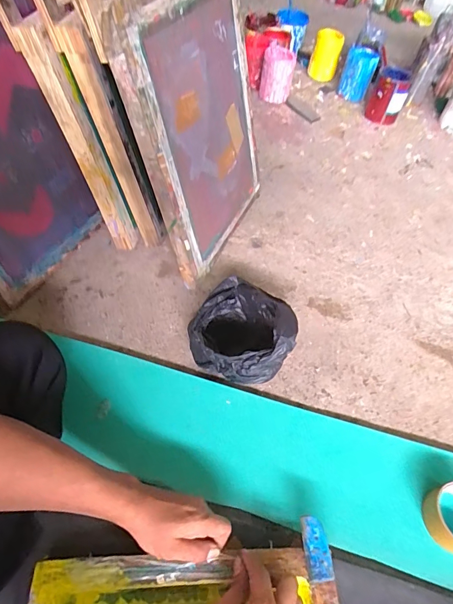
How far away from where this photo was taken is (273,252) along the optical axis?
0.852m

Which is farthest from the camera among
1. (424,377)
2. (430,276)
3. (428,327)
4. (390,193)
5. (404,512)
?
(390,193)

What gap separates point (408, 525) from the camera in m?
0.531

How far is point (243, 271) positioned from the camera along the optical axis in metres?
0.823

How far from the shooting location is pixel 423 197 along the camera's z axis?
39.78 inches

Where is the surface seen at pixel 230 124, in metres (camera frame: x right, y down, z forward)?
(0.009, -0.356, 0.760)

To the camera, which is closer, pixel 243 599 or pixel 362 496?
pixel 243 599

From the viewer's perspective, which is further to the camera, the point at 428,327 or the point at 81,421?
the point at 428,327

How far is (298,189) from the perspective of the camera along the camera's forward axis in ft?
3.264

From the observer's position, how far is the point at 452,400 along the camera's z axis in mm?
670

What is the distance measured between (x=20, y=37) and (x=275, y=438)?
68.1 centimetres

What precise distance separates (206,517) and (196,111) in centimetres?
61.1

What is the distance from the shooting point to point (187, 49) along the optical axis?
0.588m

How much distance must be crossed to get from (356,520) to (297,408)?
0.174 metres

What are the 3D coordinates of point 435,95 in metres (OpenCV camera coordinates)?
(0.729, -0.719, 1.317)

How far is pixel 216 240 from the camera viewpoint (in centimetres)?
78.8

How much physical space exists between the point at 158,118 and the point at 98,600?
63.7cm

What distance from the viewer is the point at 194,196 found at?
68.6 centimetres

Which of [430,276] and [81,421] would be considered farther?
[430,276]

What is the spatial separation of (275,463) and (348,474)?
0.357ft

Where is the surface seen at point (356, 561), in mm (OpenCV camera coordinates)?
(174, 347, 508)

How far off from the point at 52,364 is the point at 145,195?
14.96 inches

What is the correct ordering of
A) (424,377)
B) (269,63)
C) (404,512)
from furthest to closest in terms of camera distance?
(269,63)
(424,377)
(404,512)
